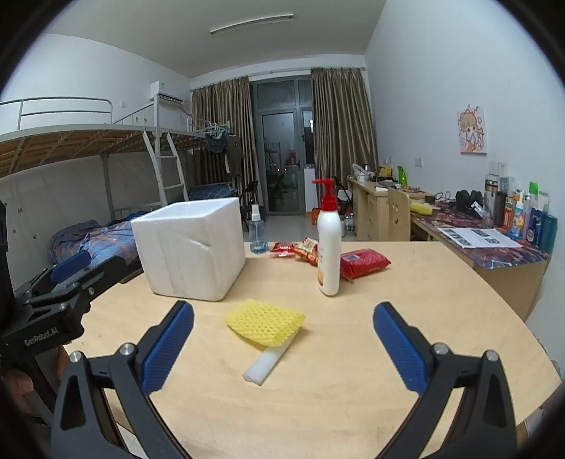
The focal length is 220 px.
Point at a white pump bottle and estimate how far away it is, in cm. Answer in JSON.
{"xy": [328, 244], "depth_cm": 33.6}
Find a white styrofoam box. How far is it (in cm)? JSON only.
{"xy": [190, 249], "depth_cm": 33.4}
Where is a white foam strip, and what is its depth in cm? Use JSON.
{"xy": [266, 363], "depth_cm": 22.7}
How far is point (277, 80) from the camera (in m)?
3.164
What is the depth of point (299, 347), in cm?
26.0
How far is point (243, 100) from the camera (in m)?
3.249
